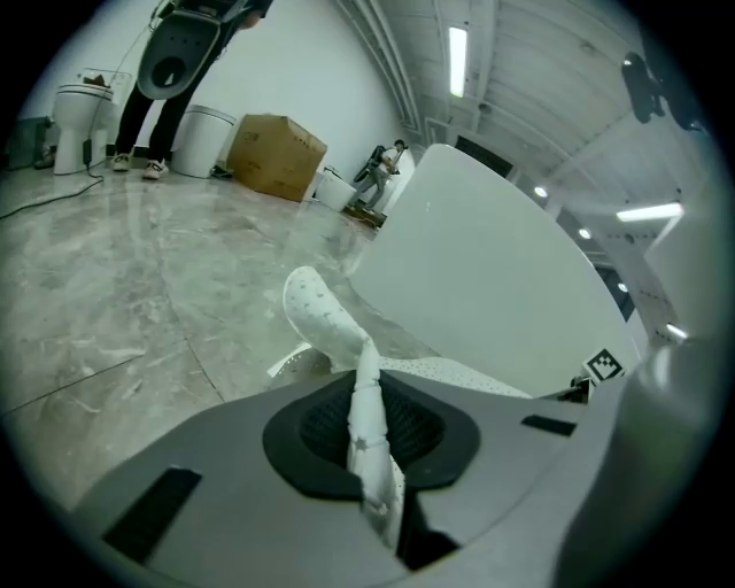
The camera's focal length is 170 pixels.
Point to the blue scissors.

no blue scissors in view

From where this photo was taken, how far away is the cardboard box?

106.9 centimeters

